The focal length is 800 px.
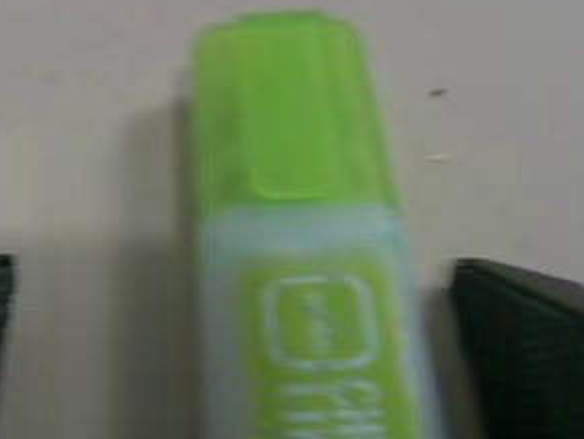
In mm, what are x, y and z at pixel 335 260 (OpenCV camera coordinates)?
(4, 5, 88)

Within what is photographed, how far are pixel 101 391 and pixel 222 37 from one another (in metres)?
0.05

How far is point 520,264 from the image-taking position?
4.42 inches

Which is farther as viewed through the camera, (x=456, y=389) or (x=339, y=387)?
(x=456, y=389)

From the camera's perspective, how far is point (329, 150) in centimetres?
9.7

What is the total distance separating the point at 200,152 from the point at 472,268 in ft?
0.12

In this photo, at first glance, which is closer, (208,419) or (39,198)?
(208,419)

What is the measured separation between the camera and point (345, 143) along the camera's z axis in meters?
0.10

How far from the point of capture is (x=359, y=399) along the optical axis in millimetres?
80

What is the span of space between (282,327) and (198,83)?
0.125 feet

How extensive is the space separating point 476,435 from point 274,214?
38 mm

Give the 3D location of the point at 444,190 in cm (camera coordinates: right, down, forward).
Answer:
(2.1, -0.4, 11.8)

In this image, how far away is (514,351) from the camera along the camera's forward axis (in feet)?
0.30

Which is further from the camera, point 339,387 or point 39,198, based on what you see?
point 39,198

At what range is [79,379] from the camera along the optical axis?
9.9 cm

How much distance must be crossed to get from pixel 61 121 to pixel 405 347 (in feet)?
0.22

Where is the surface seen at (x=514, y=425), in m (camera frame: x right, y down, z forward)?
(0.024, 0.023, 0.092)

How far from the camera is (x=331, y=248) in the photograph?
0.291 ft

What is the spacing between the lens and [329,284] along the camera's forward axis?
8.6cm

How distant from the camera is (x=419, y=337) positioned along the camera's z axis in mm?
85
